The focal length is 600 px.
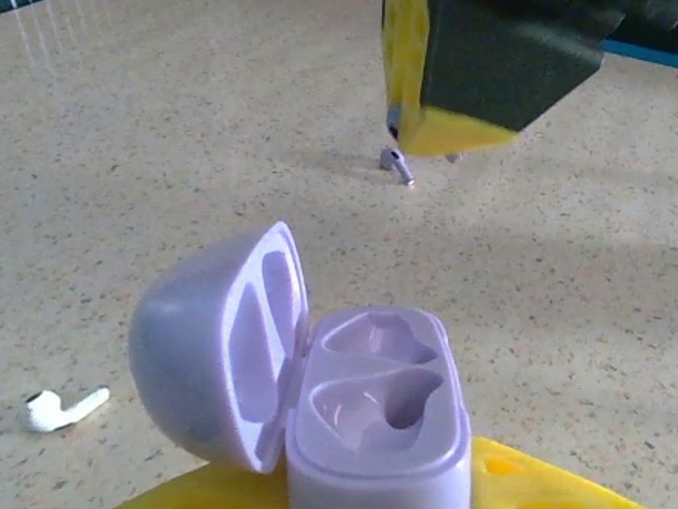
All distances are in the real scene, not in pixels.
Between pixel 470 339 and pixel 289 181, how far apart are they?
0.16 meters

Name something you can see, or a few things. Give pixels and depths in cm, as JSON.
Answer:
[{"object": "charging case", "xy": [379, 459], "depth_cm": 5.7}]

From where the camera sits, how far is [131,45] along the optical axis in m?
0.54

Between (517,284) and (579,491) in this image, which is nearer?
(579,491)

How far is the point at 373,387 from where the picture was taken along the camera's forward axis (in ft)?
0.24

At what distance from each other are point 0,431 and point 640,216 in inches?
14.07

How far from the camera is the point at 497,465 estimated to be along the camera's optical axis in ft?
0.24

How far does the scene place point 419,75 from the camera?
18.3 cm

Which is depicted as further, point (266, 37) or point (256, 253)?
point (266, 37)

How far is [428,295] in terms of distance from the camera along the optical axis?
308 mm

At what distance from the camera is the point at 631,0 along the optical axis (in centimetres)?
15.4

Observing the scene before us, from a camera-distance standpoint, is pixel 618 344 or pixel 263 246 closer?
pixel 263 246

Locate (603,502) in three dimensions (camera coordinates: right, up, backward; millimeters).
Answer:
(29, -28, -64)

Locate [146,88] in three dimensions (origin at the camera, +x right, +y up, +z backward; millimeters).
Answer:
(-150, 130, -475)

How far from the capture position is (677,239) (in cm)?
34.6

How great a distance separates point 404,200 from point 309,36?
271 mm

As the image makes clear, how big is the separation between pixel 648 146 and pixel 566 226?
0.13 meters

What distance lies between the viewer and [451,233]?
1.139ft
